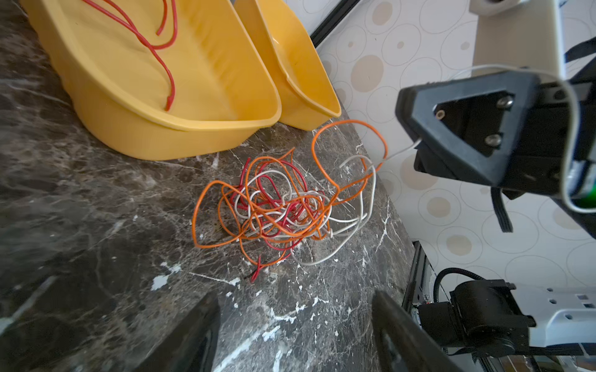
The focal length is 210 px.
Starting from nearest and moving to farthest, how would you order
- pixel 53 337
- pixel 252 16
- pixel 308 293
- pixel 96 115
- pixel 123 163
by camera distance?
pixel 53 337
pixel 96 115
pixel 123 163
pixel 308 293
pixel 252 16

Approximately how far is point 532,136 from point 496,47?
6.5cm

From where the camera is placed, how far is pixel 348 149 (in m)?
0.523

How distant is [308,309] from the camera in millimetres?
221

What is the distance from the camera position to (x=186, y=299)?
14.6 cm

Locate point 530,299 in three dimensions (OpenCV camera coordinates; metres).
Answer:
(0.594, 0.268, 0.526)

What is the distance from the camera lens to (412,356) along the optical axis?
0.064 metres

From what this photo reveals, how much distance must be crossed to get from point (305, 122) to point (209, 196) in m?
0.209

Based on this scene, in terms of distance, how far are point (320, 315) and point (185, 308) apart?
0.147 meters

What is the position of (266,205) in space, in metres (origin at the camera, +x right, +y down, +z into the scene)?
(-0.032, 0.022, 0.238)

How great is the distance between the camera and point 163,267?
143 millimetres

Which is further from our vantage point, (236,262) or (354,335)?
(354,335)

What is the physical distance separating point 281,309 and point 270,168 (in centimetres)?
15.0

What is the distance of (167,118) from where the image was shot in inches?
4.58

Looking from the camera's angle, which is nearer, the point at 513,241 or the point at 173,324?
the point at 173,324

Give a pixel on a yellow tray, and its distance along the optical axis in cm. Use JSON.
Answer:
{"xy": [192, 124], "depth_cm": 12.7}

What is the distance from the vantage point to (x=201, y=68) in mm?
246

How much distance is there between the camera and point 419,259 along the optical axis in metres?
0.578
